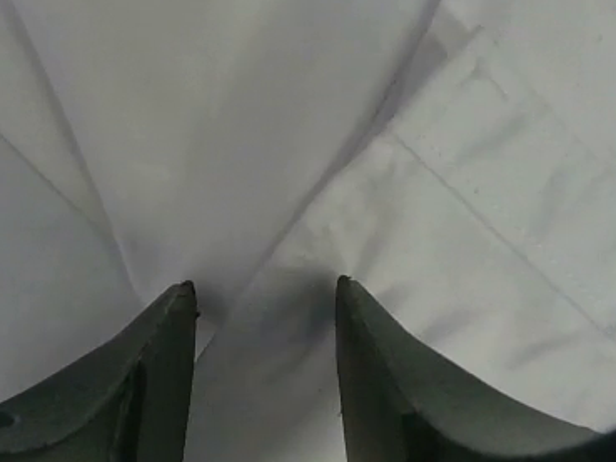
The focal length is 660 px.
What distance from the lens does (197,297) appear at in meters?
0.166

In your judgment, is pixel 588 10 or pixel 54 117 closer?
pixel 54 117

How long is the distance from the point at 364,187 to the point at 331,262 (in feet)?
0.067

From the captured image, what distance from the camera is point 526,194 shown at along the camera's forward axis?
171 millimetres

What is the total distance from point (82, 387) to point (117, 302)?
79 millimetres

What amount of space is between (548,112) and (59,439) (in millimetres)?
148

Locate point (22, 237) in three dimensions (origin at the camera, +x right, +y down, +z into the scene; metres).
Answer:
(-0.068, 0.002, 0.153)

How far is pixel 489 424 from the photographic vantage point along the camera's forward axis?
72mm

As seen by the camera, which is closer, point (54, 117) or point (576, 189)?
point (54, 117)

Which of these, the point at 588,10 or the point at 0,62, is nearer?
the point at 0,62

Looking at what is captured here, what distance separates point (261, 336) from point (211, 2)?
85mm

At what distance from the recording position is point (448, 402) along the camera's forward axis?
0.267 ft

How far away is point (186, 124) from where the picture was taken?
0.159 metres

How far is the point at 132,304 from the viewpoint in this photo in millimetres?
162

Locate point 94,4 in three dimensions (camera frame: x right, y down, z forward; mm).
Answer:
(-50, -54, 150)

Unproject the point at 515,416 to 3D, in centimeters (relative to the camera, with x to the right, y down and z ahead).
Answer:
(2.3, 2.1, 7.6)

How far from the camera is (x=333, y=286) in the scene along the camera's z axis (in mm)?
166

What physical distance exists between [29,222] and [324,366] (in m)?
0.083

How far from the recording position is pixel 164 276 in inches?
6.42

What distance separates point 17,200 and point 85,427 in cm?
9.8

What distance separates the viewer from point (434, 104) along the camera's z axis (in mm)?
168
